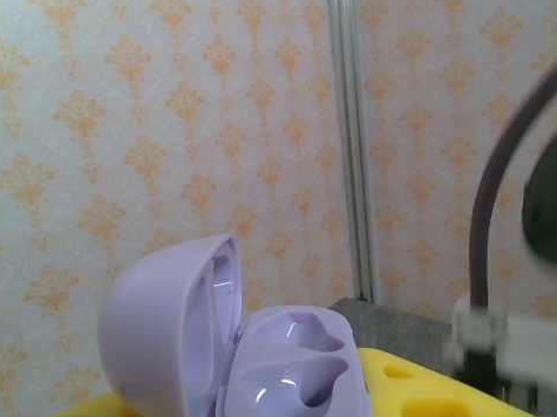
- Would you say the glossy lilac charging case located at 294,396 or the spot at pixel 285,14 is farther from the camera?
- Of the glossy lilac charging case located at 294,396 and the spot at pixel 285,14, the one with the larger depth is the spot at pixel 285,14.
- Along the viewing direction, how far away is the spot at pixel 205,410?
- Along the camera's viewing axis, the spot at pixel 205,410 is 6.2 centimetres out.
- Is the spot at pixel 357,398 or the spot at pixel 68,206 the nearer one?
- Between the spot at pixel 357,398 and the spot at pixel 68,206, the one more in the foreground is the spot at pixel 357,398.
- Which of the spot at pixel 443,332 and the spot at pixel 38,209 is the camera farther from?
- Between the spot at pixel 443,332 and the spot at pixel 38,209, the more distant from the lens is the spot at pixel 443,332.
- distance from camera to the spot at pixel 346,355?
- In this image, the depth of the spot at pixel 346,355 is roughly 7.2 centimetres.
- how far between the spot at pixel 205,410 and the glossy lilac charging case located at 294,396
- From the spot at pixel 205,410 to the glossy lilac charging case located at 294,396 it is 1.3 centimetres.
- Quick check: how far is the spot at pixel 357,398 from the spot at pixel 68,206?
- Measured in 3D, the distance from the spot at pixel 357,398 to the spot at pixel 68,206 is 52.8 centimetres.
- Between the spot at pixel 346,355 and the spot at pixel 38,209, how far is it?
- The 3D distance between the spot at pixel 38,209 and the spot at pixel 346,355 comes to 51.1 centimetres.
